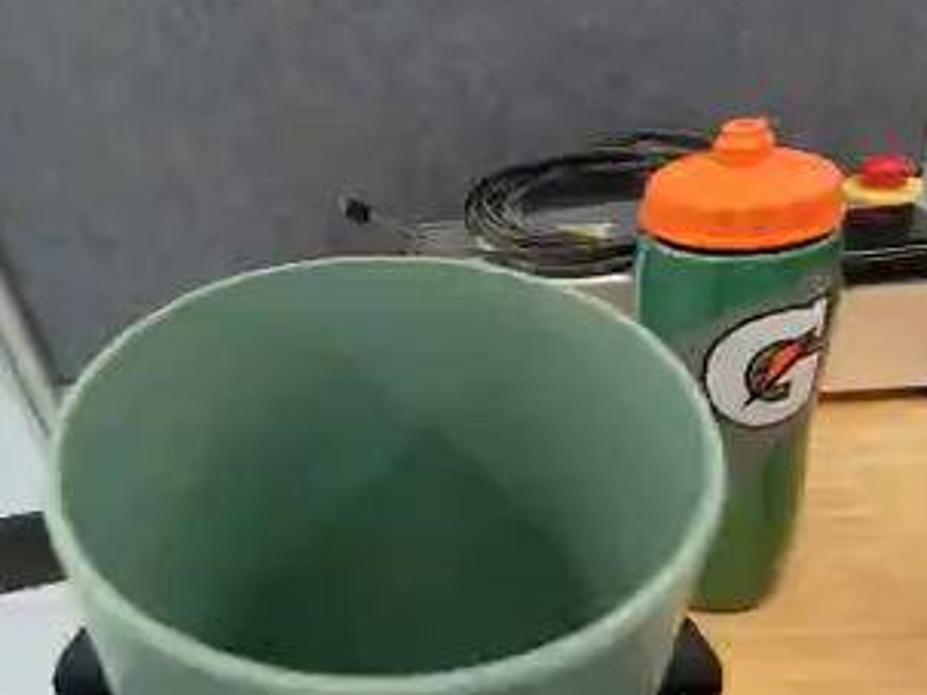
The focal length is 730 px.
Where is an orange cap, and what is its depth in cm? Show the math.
Position in the image: (751, 191)
Edges: (740, 120), (740, 249)
Span in the image = 249 - 120 = 129 px
True span ≈ 4.7 cm
Depth = focal length × true span / span in the image = 730 × 4.7 / 129 = 26.6 cm
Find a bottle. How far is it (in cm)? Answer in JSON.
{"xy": [738, 274], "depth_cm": 25.3}
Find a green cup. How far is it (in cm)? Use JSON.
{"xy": [383, 509], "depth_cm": 13.0}
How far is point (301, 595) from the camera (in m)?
0.135
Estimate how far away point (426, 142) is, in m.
0.602
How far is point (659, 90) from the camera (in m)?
0.564
